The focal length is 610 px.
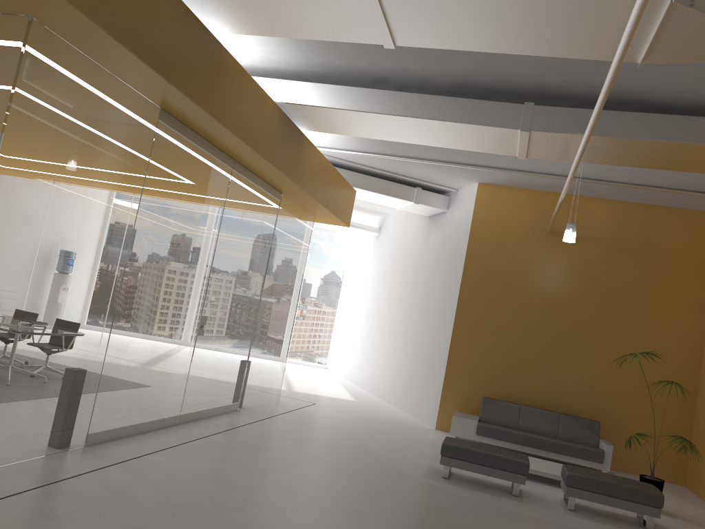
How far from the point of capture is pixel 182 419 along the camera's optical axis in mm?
7390

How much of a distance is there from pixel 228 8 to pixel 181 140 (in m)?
1.55

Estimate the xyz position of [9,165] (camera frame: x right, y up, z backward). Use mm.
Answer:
(-2432, 700, -4326)

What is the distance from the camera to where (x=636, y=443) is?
32.8 feet

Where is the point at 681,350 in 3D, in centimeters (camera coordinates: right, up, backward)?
(540, -142, -1002)

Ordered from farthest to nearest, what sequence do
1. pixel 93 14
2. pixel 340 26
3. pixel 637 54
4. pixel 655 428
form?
pixel 655 428 → pixel 340 26 → pixel 637 54 → pixel 93 14

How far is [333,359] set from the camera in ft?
59.3

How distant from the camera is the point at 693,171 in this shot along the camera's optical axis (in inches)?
281

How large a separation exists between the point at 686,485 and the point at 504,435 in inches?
121

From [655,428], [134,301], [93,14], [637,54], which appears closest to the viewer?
[93,14]

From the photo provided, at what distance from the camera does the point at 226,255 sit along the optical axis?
784 cm

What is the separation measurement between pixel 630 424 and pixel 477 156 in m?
5.08

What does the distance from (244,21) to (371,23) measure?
1241 mm

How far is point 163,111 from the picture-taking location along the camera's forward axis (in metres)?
6.00

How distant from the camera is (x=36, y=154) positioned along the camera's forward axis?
455cm

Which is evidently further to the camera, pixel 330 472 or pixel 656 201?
pixel 656 201

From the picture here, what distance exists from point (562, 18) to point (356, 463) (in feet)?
16.7

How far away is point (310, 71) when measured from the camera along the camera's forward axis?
749 cm

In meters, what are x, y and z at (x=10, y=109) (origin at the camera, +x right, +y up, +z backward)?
(-2.38, 1.08, -4.26)

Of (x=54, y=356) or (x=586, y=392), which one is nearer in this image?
(x=54, y=356)

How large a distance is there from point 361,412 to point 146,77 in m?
7.52

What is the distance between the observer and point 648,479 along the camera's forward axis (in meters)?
7.58
